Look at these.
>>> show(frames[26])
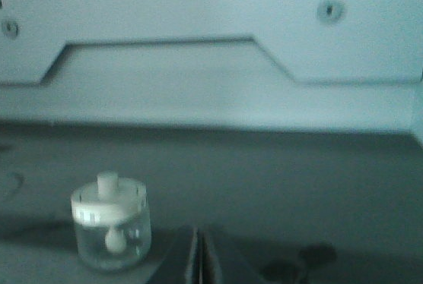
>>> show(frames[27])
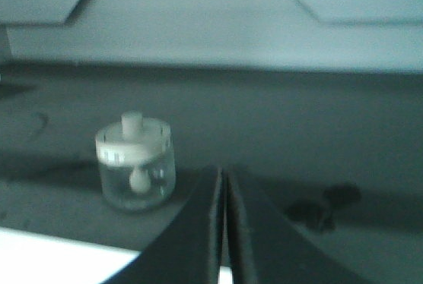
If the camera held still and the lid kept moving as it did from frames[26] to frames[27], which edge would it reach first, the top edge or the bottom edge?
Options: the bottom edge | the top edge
the top edge
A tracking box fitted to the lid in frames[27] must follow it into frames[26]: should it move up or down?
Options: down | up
down
